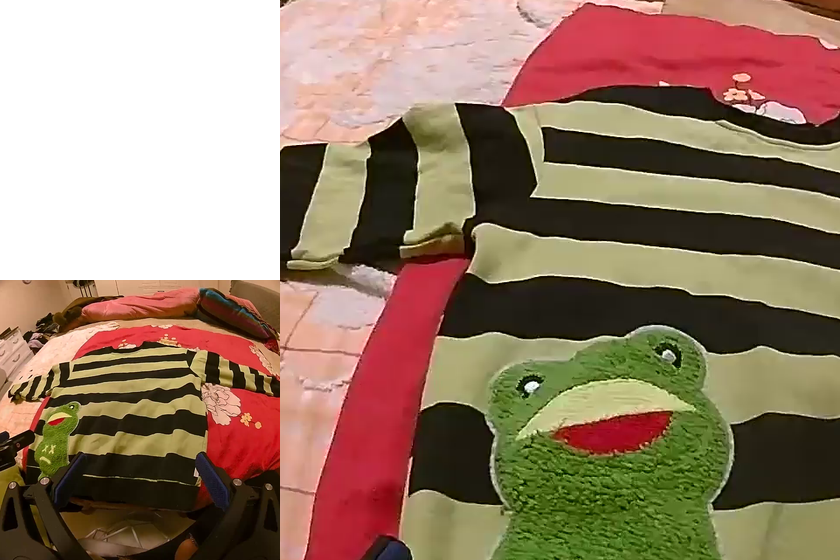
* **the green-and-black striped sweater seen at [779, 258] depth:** 320 millimeters
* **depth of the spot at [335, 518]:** 213 millimeters
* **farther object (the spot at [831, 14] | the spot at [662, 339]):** the spot at [831, 14]
